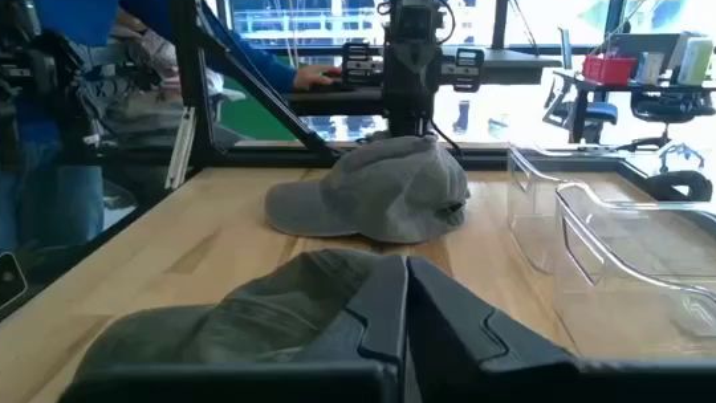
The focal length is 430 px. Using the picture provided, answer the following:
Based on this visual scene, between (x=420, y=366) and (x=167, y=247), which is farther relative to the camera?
(x=167, y=247)

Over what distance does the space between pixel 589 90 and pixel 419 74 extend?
2.40 meters

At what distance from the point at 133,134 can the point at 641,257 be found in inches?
32.91

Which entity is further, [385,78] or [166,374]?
[385,78]

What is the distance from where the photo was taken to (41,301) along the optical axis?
41.4 centimetres

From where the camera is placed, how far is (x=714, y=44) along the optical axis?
2.23 meters

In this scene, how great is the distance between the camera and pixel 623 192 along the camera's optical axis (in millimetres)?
637

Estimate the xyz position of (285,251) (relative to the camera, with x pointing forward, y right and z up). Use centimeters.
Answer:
(49.5, -8.2, -5.7)

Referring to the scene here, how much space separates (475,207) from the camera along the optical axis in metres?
0.60

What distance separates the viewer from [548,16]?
3.19m

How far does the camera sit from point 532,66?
1.15m

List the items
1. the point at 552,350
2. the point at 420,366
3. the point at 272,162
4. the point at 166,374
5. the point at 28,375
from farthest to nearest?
the point at 272,162 > the point at 28,375 > the point at 420,366 > the point at 552,350 > the point at 166,374

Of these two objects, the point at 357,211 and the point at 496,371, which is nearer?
the point at 496,371

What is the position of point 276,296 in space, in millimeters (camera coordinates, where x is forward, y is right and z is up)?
(382, -72, -84)

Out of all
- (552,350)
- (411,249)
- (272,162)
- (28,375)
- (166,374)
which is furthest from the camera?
(272,162)

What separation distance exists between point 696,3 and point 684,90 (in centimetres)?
127.9

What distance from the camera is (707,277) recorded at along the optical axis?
0.42m

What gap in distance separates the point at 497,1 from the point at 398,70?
1.31 meters

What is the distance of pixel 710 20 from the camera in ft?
9.98

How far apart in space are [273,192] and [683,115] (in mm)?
3477

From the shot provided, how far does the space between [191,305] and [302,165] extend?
423 mm

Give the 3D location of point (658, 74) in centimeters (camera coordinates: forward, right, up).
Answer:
(238.7, 172.4, 72.7)

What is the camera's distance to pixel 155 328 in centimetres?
35.6
